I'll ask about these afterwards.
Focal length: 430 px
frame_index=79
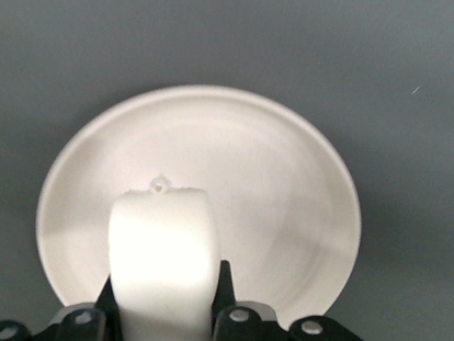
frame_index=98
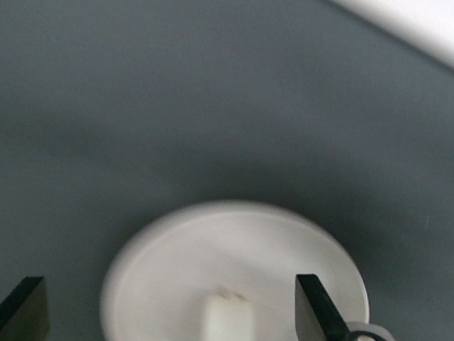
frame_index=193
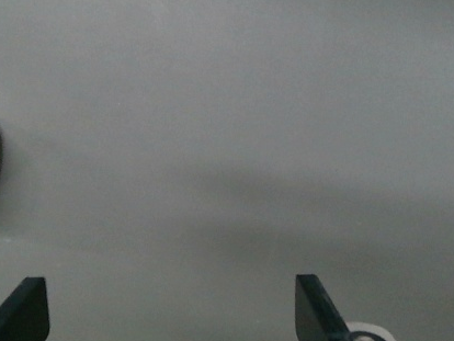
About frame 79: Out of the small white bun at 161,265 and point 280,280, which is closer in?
The small white bun at 161,265
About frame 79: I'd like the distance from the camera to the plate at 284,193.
27.8 centimeters
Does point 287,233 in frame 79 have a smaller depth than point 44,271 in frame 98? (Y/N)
Y
